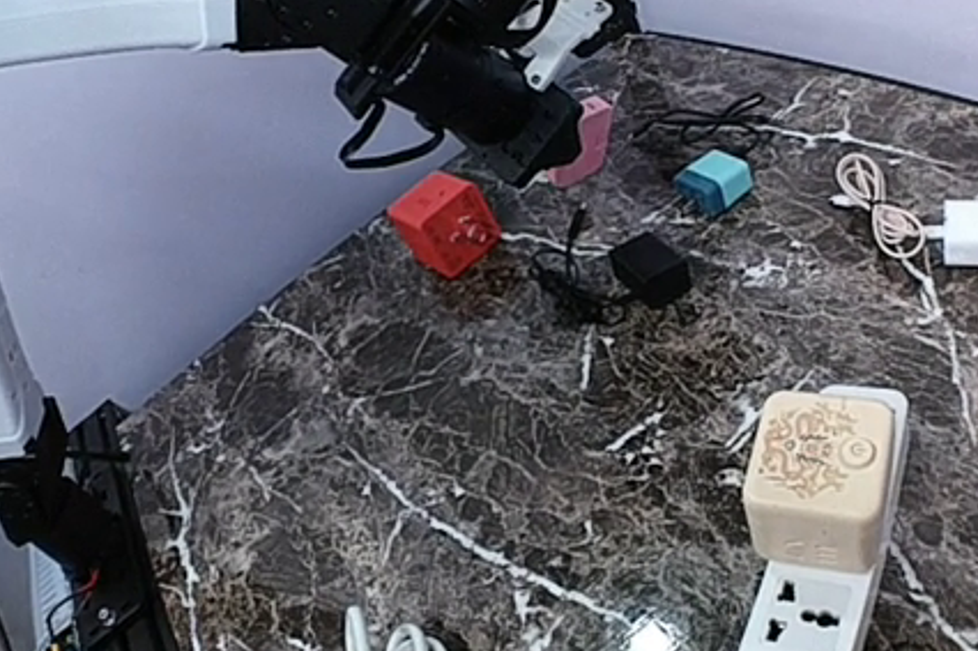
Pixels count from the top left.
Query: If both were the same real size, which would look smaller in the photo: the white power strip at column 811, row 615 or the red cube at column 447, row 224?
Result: The red cube
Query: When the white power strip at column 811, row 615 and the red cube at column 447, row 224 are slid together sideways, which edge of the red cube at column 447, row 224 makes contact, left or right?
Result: Right
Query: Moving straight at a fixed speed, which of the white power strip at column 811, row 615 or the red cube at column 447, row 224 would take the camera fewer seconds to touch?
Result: The white power strip
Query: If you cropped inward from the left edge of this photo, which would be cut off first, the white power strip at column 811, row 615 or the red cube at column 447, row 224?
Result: The red cube
